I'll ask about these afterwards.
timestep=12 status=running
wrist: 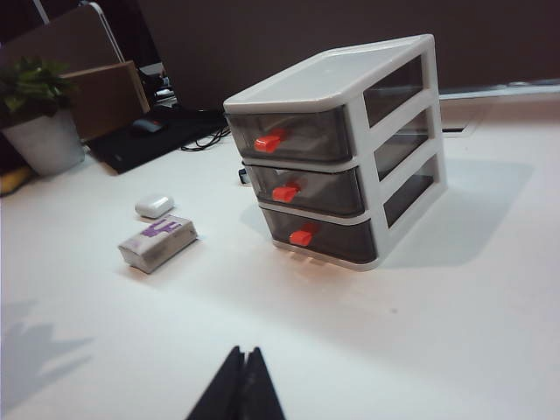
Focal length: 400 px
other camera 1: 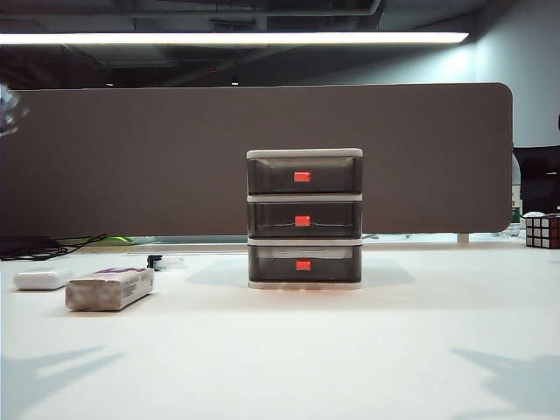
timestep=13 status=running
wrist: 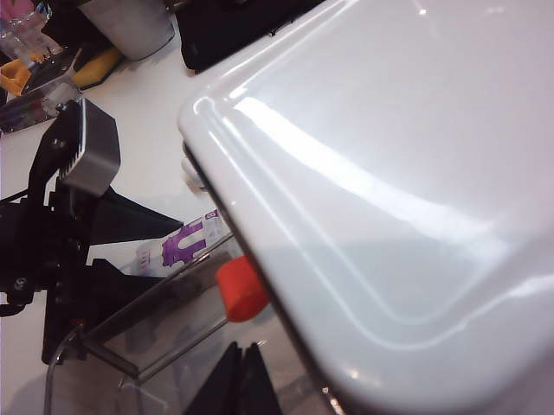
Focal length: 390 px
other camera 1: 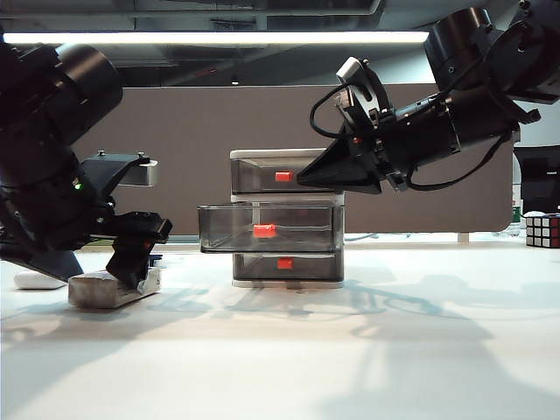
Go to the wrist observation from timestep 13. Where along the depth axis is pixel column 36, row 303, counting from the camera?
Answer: 37.2 centimetres
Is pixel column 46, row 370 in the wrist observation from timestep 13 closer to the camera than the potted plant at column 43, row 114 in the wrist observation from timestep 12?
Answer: Yes
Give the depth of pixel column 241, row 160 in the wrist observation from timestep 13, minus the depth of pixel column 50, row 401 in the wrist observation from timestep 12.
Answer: -22.0 centimetres
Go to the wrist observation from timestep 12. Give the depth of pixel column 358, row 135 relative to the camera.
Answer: 29.5 centimetres
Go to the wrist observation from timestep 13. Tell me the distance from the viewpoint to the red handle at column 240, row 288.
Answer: 9.8 centimetres
